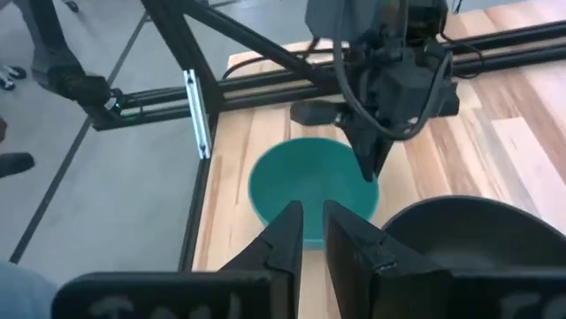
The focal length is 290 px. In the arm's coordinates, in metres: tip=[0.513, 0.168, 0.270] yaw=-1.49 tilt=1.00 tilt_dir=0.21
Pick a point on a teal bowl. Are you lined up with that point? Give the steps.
Teal bowl: pixel (307, 172)
Spot straight below the gripper: (340, 316)
Gap right in the image ≈ -0.025 m
Gap up in the image ≈ 0.173 m
Image right, in the arm's axes = (cos(yaw), sin(yaw)) = (cos(-1.49), sin(-1.49)) = (0.081, -0.997)
Image up, in the arm's axes = (-sin(yaw), cos(yaw)) = (0.997, 0.081)
Move = gap right · image right + gap up · image up = -0.025 · (0.081, -0.997) + 0.173 · (0.997, 0.081) = (0.170, 0.039) m
Target = tip + move = (0.513, 0.168) + (0.170, 0.039) = (0.683, 0.207) m
Distance to move = √(0.170² + 0.039²) = 0.174 m
Lined up (within 0.02 m)? 0.174 ≥ 0.02, so no
